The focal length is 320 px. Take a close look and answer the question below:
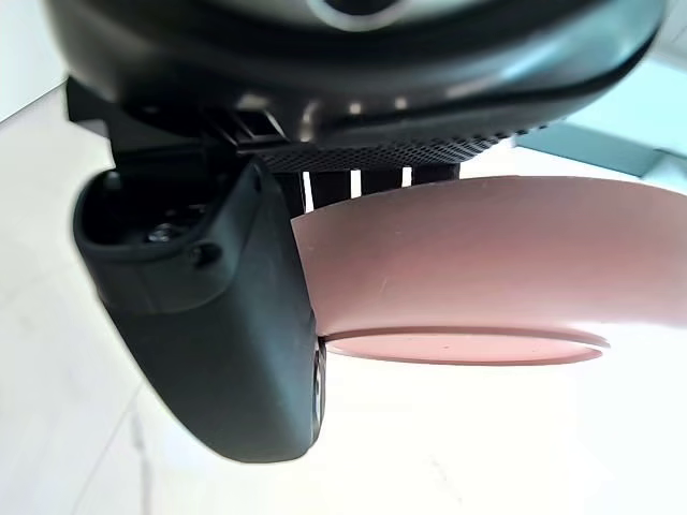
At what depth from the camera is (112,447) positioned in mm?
462

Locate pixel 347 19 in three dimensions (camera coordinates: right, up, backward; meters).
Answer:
(0.000, 0.030, -0.041)

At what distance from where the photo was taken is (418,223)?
82 millimetres

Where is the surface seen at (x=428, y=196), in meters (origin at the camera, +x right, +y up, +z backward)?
(0.020, 0.017, -0.084)

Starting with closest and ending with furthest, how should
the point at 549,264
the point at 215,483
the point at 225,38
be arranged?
1. the point at 225,38
2. the point at 549,264
3. the point at 215,483

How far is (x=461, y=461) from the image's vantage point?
0.552 meters

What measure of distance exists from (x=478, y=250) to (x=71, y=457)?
622mm

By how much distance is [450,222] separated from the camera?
0.264 feet

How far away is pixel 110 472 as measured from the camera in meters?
0.443

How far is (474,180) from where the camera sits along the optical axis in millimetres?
83

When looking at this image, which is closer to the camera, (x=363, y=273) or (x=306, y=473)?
(x=363, y=273)

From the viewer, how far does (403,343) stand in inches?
7.71

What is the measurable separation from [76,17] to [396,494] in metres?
0.617

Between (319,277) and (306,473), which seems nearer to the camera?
(319,277)

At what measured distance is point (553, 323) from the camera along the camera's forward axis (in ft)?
0.255

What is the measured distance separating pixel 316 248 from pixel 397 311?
0.028 meters

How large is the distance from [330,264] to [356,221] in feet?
0.045

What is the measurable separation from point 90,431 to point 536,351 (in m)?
0.595

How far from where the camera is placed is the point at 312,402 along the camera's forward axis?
8.3 centimetres

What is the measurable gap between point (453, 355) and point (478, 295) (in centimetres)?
15.0

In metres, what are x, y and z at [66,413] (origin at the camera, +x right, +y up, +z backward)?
(-0.422, -0.227, -0.475)

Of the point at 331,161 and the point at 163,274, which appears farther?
the point at 331,161

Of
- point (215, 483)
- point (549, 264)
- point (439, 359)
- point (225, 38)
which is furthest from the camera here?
point (215, 483)
